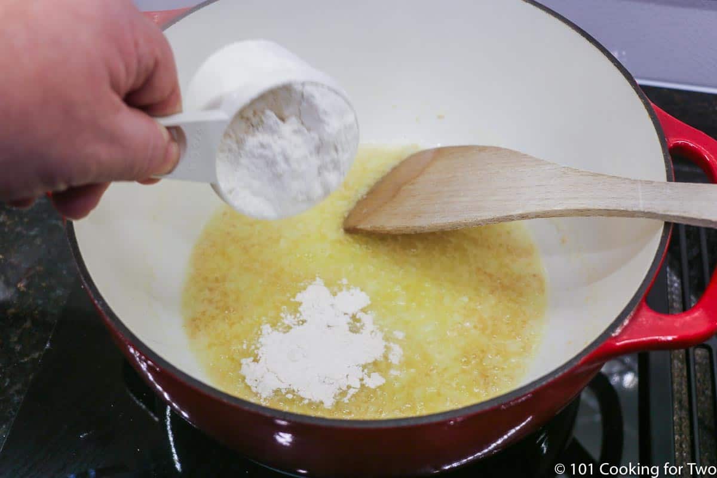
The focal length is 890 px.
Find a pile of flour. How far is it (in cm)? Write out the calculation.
Location: (319, 349)
Edge pixels: (245, 377), (377, 327)
Size in pixels = sqrt((377 - 245)^2 + (377 - 327)^2) = 141 px
Physical size ≈ 6.7 cm
Depth = focal length * physical size / size in pixels = 890 * 6.7 / 141 = 42.3 cm
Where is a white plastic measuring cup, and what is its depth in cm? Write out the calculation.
Location: (229, 99)
Edge pixels: (161, 176), (284, 49)
Size in pixels = sqrt((284 - 161)^2 + (176 - 49)^2) = 177 px
Physical size ≈ 7.0 cm
Depth = focal length * physical size / size in pixels = 890 * 7.0 / 177 = 35.2 cm
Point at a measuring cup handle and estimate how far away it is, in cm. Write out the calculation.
Location: (196, 143)
Edge pixels: (193, 180), (198, 111)
Size in pixels = sqrt((198 - 193)^2 + (180 - 111)^2) = 69 px
Physical size ≈ 2.6 cm
Depth = focal length * physical size / size in pixels = 890 * 2.6 / 69 = 33.5 cm
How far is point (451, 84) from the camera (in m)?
0.529
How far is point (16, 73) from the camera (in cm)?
26.2
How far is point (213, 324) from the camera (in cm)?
44.0
